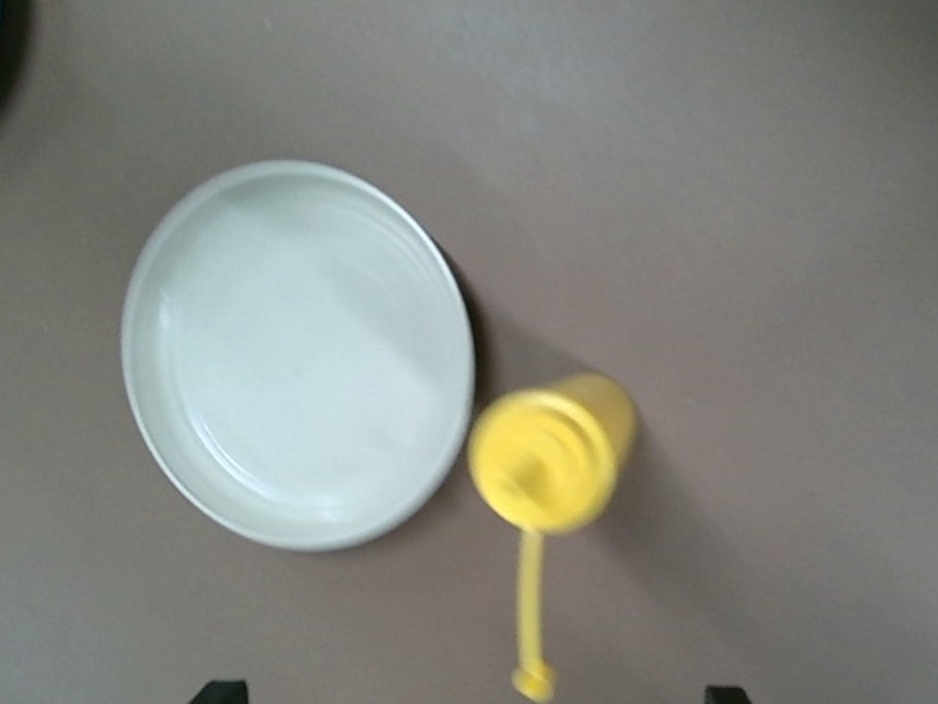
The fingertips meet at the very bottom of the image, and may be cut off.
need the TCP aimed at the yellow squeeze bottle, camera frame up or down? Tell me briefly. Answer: In the picture, up.
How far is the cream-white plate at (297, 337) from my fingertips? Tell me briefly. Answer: 299 millimetres from the fingertips.
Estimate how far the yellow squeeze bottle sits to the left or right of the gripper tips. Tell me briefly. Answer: Close to 17 millimetres right.
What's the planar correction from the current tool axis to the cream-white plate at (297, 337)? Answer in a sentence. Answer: Go 115 millimetres left and 75 millimetres up.
